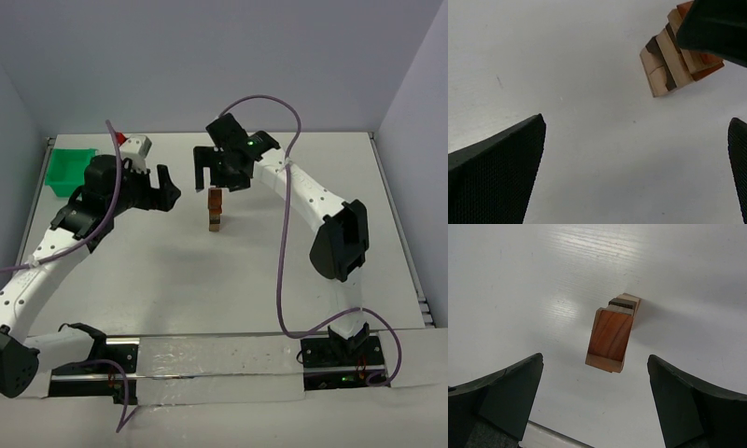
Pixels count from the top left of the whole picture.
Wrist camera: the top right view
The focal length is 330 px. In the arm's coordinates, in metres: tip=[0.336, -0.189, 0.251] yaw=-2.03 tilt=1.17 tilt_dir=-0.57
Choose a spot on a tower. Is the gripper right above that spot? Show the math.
Tower: pixel (668, 60)
Where the gripper would land: (589, 152)
Error right in the picture ≈ 0.066 m
Error up in the picture ≈ 0.088 m
Picture right, in the arm's axes = (cos(yaw), sin(yaw)) = (cos(-2.03), sin(-2.03)) = (-0.443, -0.896)
Picture up, in the arm's axes = (-sin(yaw), cos(yaw)) = (0.896, -0.443)
Move = error right · picture right + error up · picture up = 0.066 · (-0.443, -0.896) + 0.088 · (0.896, -0.443) = (0.050, -0.098) m
Goal = tip + move = (0.336, -0.189) + (0.050, -0.098) = (0.386, -0.287) m
Length of the move = √(0.050² + (-0.098)²) = 0.110 m
Lined up (within 0.02 m)? 0.110 ≥ 0.02, so no
